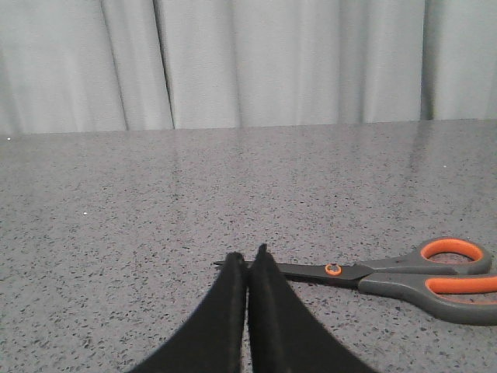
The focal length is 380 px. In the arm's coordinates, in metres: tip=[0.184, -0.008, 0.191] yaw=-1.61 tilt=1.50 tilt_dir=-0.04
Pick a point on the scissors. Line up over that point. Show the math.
Scissors: at (388, 276)
Going straight down, the gripper lands: below the picture
Gap right in the picture ≈ 0.088 m
Gap up in the picture ≈ 0.099 m
Picture right, in the arm's axes = (cos(yaw), sin(yaw)) = (cos(-1.61), sin(-1.61)) = (-0.039, -0.999)
Picture up, in the arm's axes = (-sin(yaw), cos(yaw)) = (0.999, -0.039)
Move = gap right * picture right + gap up * picture up = 0.088 * (-0.039, -0.999) + 0.099 * (0.999, -0.039) = (0.095, -0.092) m
New position = tip + move = (0.184, -0.008) + (0.095, -0.092) = (0.279, -0.100) m
Length of the move = sqrt(0.095^2 + (-0.092)^2) = 0.132 m
Lined up before the move (within 0.02 m)? 0.132 >= 0.02, so no
